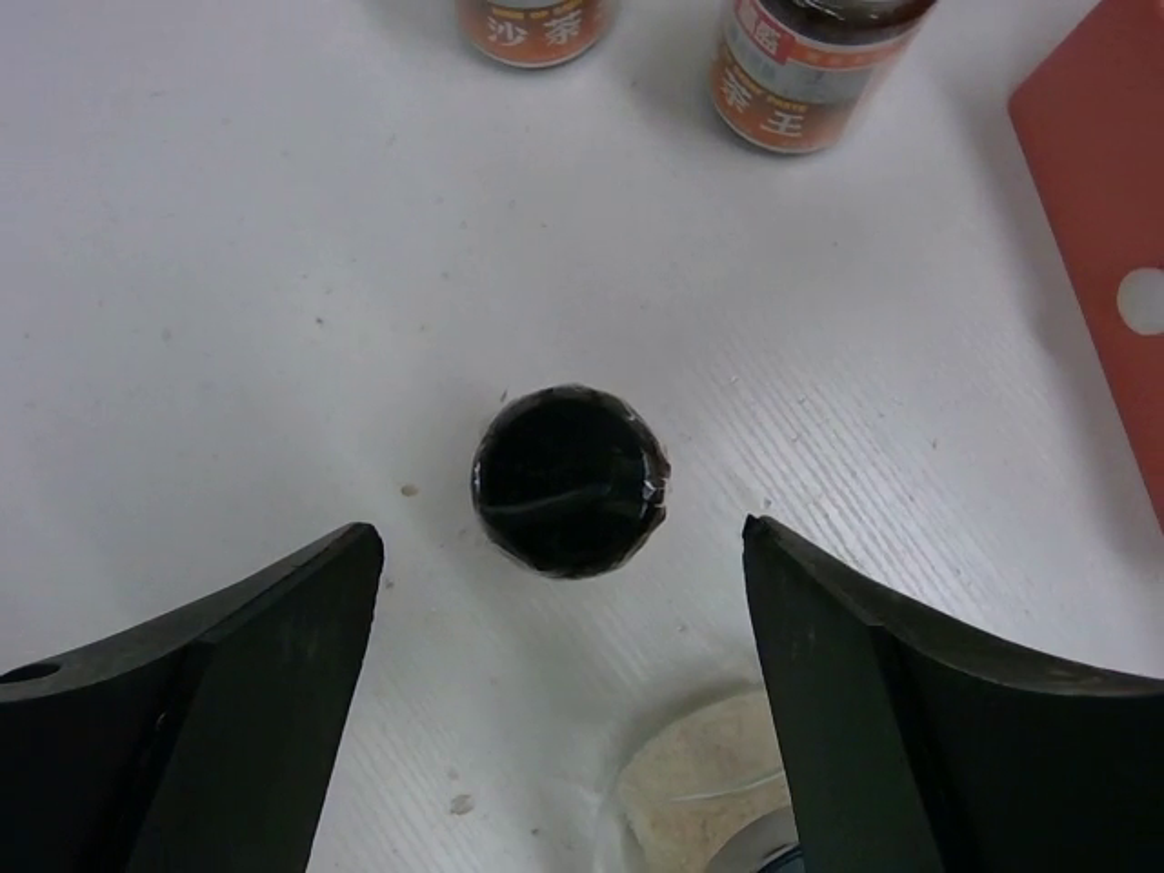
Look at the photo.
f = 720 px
What's the z-distance of the lone bottle at (573,481) from the camera in inches?
6

